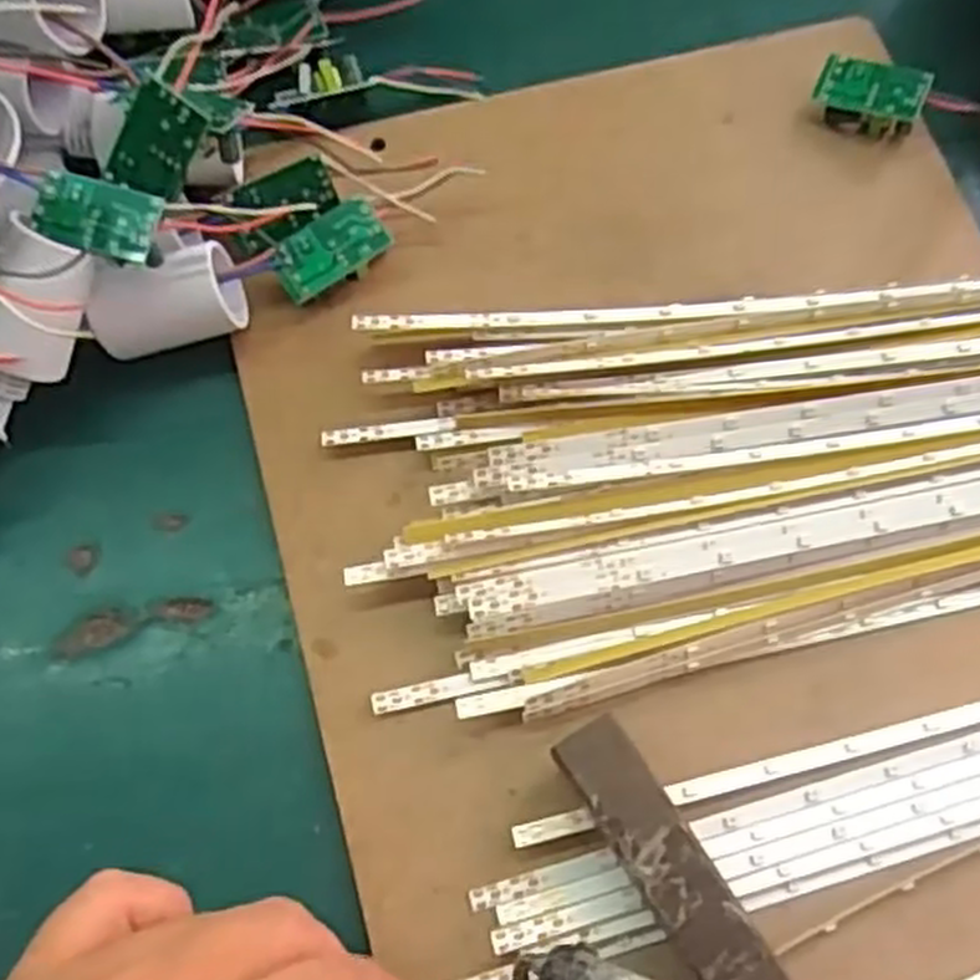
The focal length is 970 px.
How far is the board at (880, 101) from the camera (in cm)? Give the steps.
Edges: (814, 86), (923, 110)
Real size ≈ 4.1 cm
Size in pixels = √((923 − 814)² + (110 − 86)²) = 112 px
Distance from the camera = focal length × real size / size in pixels = 970 × 4.1 / 112 = 35.5 cm
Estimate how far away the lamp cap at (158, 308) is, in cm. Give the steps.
Edges: (86, 320), (243, 285)
Real size ≈ 5.1 cm
Size in pixels = √((243 − 86)² + (320 − 285)²) = 161 px
Distance from the camera = focal length × real size / size in pixels = 970 × 5.1 / 161 = 30.7 cm
